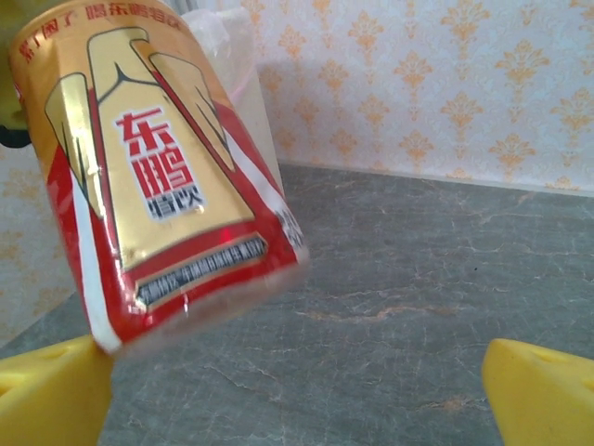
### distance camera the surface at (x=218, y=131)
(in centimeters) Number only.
9.8

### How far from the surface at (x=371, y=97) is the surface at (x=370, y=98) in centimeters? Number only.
0.4

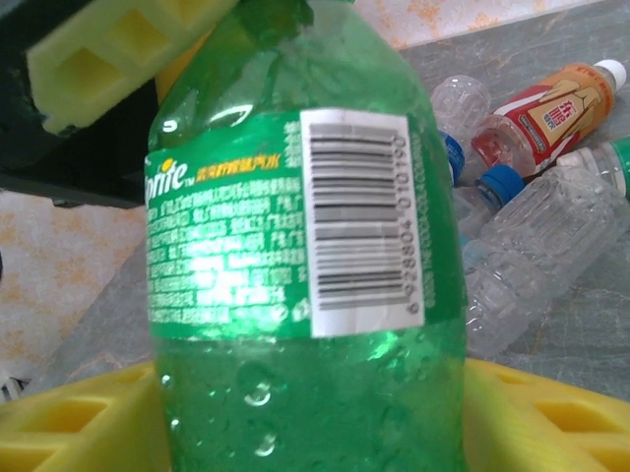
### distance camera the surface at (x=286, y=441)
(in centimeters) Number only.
6.2

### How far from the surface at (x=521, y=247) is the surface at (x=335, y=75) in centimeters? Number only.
20.1

